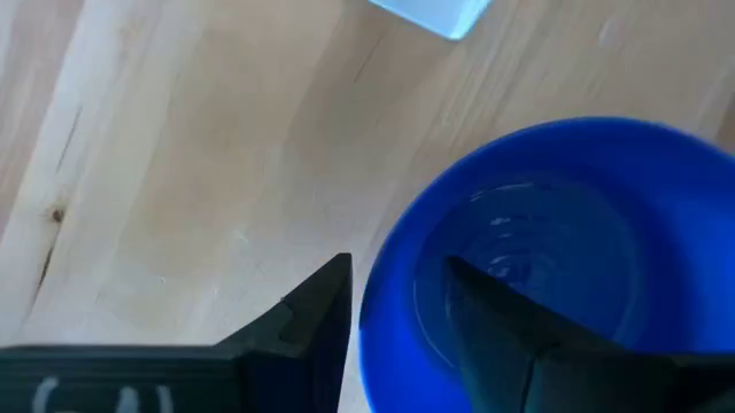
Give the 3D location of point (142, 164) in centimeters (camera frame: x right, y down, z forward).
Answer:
(-9.1, -1.8, 14.7)

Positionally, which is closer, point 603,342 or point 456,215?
point 603,342

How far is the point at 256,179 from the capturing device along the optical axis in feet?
0.479

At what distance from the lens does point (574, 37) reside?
0.133 metres

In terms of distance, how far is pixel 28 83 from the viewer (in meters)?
0.145

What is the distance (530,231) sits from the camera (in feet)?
0.424

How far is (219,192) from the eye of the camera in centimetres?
14.7

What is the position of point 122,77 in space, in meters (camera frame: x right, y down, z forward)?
(-0.096, -0.051, 0.143)

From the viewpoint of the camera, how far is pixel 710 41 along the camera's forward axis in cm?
13.1

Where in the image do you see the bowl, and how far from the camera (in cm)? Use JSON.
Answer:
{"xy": [540, 230], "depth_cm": 12.9}

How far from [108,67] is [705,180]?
0.204 m

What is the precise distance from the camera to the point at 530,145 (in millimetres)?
106

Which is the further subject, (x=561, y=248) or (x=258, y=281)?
(x=258, y=281)

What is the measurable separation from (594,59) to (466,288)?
0.347ft

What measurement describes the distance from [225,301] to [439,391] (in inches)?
3.59

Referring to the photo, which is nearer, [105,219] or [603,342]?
[603,342]

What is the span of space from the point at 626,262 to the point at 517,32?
0.091 m

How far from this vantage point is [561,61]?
0.134 m
